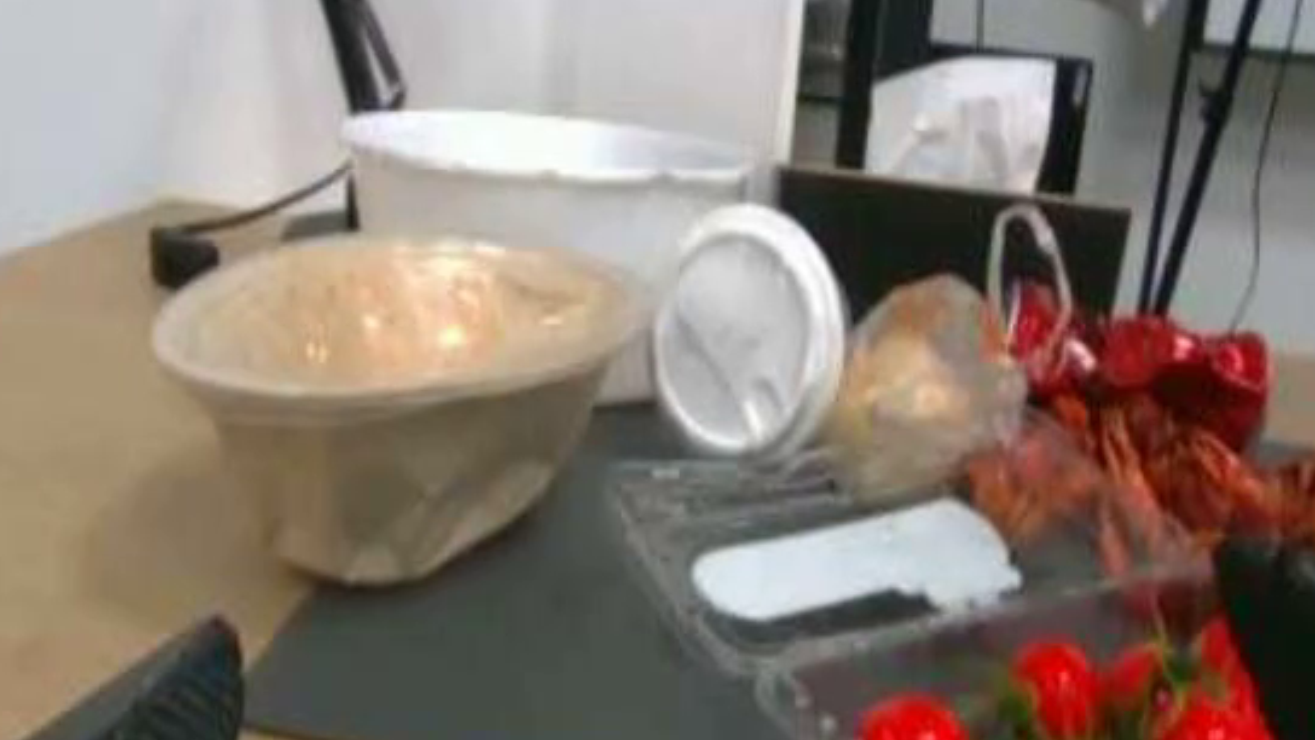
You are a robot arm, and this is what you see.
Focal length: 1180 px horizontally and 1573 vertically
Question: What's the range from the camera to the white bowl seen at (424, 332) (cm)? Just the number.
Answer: 46.5

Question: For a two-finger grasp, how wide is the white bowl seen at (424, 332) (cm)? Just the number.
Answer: 11.6

